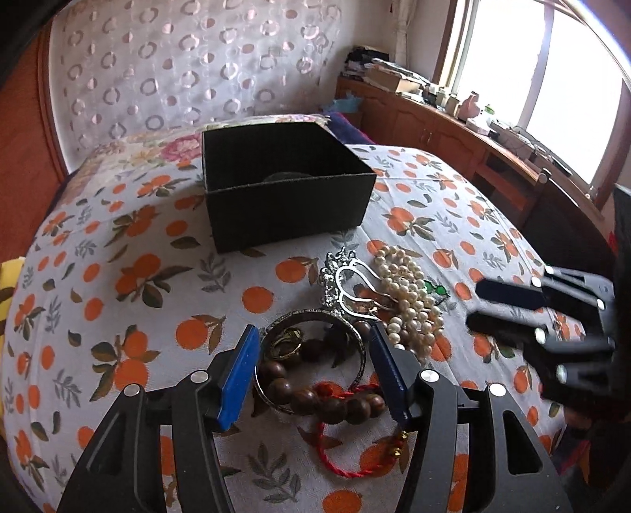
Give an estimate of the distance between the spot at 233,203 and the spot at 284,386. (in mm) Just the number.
112
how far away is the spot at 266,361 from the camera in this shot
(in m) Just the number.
0.121
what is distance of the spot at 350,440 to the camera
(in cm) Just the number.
10.7
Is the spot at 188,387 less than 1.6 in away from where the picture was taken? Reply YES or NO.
NO
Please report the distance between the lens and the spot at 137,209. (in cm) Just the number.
19.7
